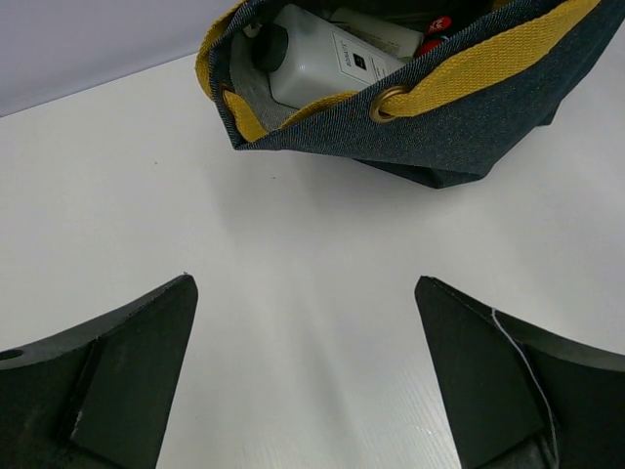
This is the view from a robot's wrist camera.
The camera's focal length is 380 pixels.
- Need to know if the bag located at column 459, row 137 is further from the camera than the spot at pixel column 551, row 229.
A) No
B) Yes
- A) No
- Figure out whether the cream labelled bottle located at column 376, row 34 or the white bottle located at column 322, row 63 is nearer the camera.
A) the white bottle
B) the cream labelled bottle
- A) the white bottle
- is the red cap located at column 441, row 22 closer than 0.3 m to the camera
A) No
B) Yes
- A) No
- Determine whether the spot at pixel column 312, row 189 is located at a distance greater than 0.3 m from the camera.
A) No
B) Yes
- B) Yes
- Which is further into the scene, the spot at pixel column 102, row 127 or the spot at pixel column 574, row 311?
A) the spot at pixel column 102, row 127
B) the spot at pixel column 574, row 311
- A) the spot at pixel column 102, row 127
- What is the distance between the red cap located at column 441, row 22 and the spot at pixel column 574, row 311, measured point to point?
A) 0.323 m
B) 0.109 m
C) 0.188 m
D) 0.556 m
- A) 0.323 m
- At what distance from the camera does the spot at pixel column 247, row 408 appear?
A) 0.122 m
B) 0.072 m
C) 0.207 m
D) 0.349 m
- D) 0.349 m
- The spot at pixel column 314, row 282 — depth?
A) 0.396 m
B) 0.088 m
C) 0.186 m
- A) 0.396 m
